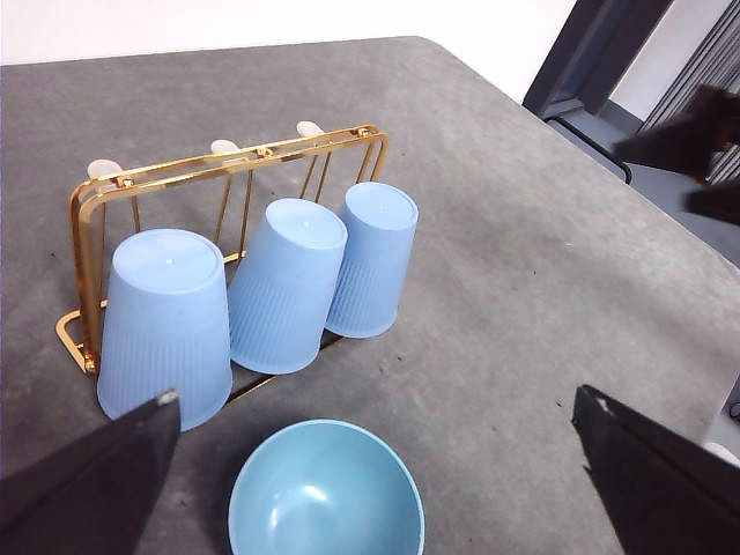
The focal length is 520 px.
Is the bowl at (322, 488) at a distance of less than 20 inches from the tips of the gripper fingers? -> Yes
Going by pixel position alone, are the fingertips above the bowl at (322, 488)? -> Yes.
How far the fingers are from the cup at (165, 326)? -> 0.202 meters, roughly.
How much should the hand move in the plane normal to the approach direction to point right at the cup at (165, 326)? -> You'd move 0.117 meters left and 0.055 meters down.
